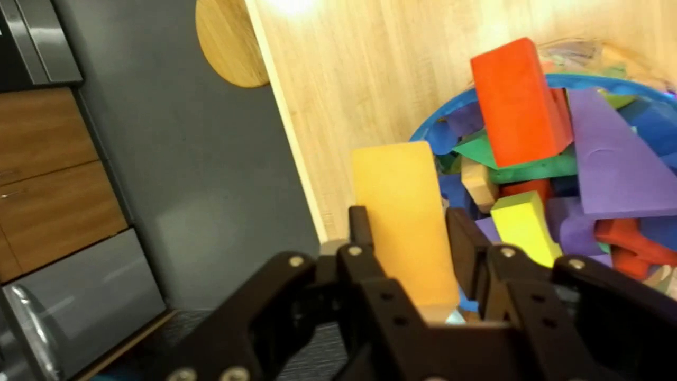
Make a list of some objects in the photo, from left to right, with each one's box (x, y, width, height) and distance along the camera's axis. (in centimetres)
wooden drawer cabinet: [0, 88, 98, 97], 209.0 cm
wooden drawer cabinet: [0, 161, 126, 112], 199.4 cm
yellow block: [352, 141, 107, 182], 17.3 cm
green block: [453, 129, 45, 40], 36.0 cm
yellow block: [461, 156, 37, 57], 38.2 cm
green block: [489, 144, 88, 40], 37.0 cm
yellow block: [490, 191, 72, 77], 28.8 cm
purple triangular block: [546, 197, 60, 59], 35.9 cm
blue block: [551, 175, 29, 22], 39.4 cm
purple triangular block: [568, 88, 109, 131], 31.0 cm
red block: [594, 219, 83, 47], 33.8 cm
green block: [598, 89, 38, 21], 34.6 cm
red block: [611, 247, 38, 33], 35.6 cm
blue block: [618, 98, 59, 58], 33.6 cm

